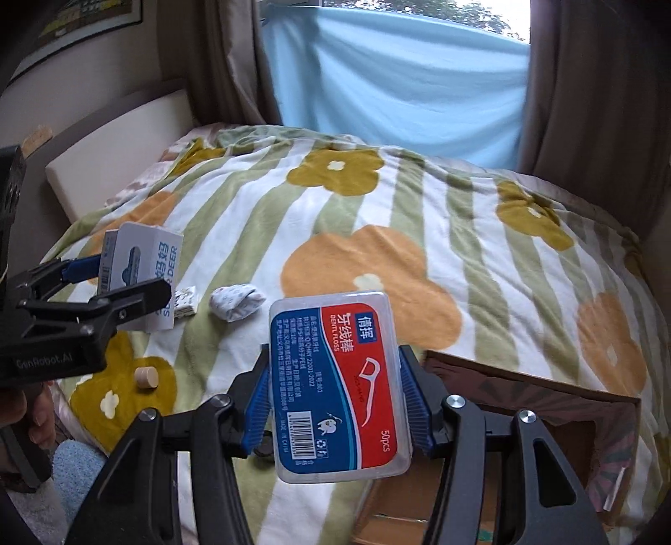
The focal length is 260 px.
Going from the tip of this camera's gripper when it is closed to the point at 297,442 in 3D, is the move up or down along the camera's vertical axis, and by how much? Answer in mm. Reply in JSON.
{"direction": "down", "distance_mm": 21}

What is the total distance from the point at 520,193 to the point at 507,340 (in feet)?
1.655

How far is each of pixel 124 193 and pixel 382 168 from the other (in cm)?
76.8

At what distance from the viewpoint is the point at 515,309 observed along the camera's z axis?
0.339 m

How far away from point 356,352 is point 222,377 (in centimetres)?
29.3

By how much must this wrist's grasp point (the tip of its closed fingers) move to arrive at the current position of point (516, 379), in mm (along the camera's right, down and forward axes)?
(157, 45, 45)

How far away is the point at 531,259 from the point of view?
16.57 inches

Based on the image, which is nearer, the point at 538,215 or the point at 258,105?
the point at 538,215

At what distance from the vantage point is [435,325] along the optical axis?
0.331m

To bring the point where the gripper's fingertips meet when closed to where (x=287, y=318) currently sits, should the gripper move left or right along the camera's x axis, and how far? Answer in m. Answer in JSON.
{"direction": "left", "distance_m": 0.020}

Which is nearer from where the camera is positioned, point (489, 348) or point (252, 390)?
point (252, 390)

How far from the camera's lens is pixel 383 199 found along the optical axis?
55.2cm

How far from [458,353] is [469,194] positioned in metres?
0.480

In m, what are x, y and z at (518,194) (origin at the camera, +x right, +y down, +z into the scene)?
(0.512, -0.258, 0.553)

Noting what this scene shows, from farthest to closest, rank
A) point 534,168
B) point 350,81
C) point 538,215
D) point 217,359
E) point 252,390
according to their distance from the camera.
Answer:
point 350,81, point 534,168, point 538,215, point 217,359, point 252,390

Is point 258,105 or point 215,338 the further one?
point 258,105

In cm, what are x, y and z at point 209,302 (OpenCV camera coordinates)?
(-18.6, 2.2, 35.2)

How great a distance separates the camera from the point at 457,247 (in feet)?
1.542

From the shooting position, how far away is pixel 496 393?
0.204m

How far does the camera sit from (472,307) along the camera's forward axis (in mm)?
350

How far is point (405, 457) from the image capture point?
0.079 metres

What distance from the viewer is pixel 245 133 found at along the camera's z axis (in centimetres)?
77.0

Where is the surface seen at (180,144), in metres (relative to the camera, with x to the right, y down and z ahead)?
(-0.569, -0.527, 0.716)

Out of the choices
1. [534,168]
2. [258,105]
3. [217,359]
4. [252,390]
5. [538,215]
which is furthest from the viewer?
[258,105]

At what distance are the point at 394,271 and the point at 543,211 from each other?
56.2cm

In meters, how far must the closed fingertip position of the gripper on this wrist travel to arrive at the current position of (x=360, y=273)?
0.277

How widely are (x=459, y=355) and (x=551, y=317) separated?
0.204 metres
